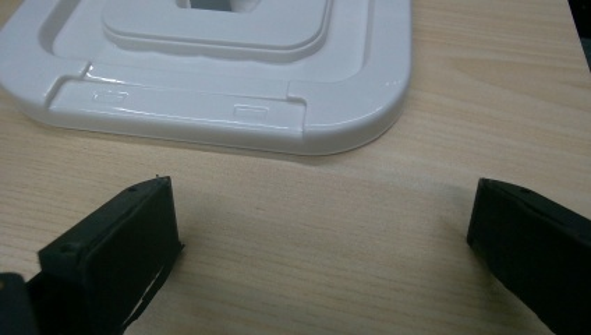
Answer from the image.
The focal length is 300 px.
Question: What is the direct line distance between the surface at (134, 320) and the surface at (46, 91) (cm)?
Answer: roughly 8.9 centimetres

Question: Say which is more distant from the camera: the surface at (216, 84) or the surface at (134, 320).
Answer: the surface at (216, 84)

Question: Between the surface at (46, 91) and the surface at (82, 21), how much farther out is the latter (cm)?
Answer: roughly 2.5 centimetres

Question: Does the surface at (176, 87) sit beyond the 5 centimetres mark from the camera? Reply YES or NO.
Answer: YES

